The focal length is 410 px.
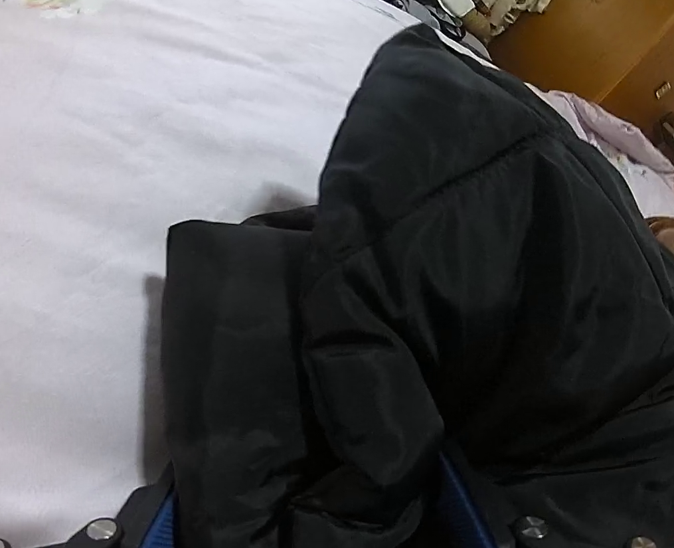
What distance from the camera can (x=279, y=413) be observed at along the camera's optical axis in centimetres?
9.5

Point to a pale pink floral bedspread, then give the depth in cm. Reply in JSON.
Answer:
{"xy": [20, 115], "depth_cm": 11.6}

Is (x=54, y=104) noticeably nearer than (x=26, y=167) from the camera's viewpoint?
No

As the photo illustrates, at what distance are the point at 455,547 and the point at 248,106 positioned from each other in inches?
8.30

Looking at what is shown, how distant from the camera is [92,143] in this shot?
5.12 inches

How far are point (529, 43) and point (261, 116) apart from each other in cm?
183.7

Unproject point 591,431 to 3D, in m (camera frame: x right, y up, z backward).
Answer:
(0.073, -0.041, -0.093)

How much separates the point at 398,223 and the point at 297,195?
91 mm

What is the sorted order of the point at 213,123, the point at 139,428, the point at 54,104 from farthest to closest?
the point at 213,123, the point at 54,104, the point at 139,428

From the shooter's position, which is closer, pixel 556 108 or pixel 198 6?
pixel 198 6

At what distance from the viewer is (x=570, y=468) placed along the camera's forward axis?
3.71 inches

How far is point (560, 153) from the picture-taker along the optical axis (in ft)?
0.319

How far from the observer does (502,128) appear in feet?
0.324

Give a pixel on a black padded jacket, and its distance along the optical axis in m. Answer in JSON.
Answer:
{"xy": [485, 295], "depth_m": 0.094}

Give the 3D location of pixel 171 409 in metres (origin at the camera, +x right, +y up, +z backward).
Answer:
(-0.041, -0.033, -0.091)

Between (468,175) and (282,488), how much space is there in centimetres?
9.0

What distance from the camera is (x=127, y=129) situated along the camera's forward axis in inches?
5.67

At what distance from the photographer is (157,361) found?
10.0 cm

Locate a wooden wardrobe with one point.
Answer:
[651, 16]

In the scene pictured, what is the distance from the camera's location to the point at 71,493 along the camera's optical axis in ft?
0.223
